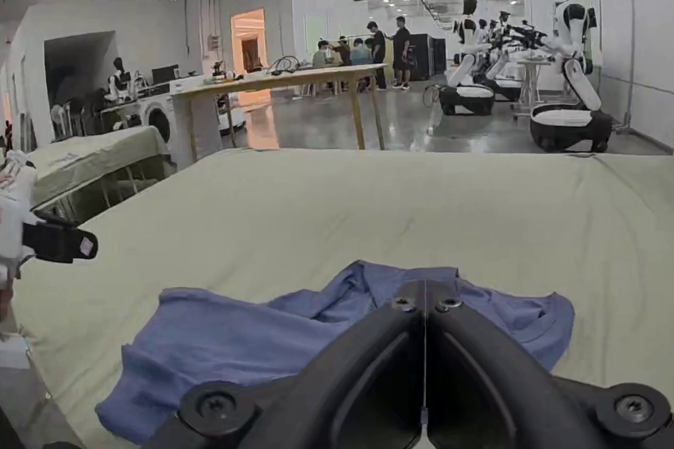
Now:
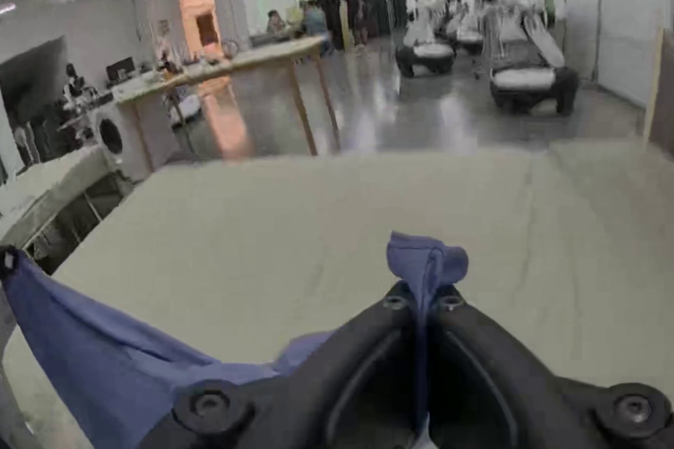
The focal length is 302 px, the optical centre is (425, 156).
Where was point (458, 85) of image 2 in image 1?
[497, 126]
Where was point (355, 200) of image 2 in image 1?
[433, 181]
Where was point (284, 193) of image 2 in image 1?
[363, 174]
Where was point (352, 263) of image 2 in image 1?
[440, 219]
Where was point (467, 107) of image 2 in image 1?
[506, 144]
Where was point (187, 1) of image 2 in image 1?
[238, 23]
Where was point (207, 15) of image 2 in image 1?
[253, 41]
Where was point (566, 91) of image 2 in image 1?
[600, 133]
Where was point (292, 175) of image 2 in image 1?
[367, 163]
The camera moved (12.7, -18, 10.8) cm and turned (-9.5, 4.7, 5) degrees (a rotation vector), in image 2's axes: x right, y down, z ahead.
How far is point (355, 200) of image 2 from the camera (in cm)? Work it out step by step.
Match in image 1: (433, 181)
Lens distortion: small
With the camera's turn undone = (433, 181) rotated by (9.5, -4.7, -5) degrees = (408, 131)
Shift in y = 131 - 200 = -69 px
Pixels from centre = 131 - 156 = -25 px
Depth = (focal length * move down - pixels from centre * move ahead) / shift = (302 * (-18) - (-25) * 10.8) / (-69) = (-5436 - (-270)) / (-69) = -5166 / (-69) = 74.9 cm
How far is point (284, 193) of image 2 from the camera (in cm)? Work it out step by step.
Match in image 1: (363, 174)
Lens distortion: too large to triangulate
Depth by eye: about 78.5 cm
